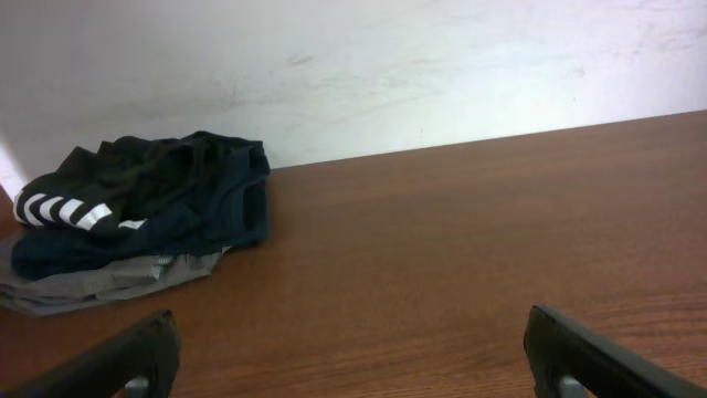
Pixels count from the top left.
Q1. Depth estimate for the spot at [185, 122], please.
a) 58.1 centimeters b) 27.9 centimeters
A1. a)

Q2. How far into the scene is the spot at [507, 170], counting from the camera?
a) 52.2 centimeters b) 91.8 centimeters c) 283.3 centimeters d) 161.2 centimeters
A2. a)

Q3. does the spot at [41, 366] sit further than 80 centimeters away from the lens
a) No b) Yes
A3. a)

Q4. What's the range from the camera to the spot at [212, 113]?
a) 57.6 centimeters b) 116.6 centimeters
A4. a)

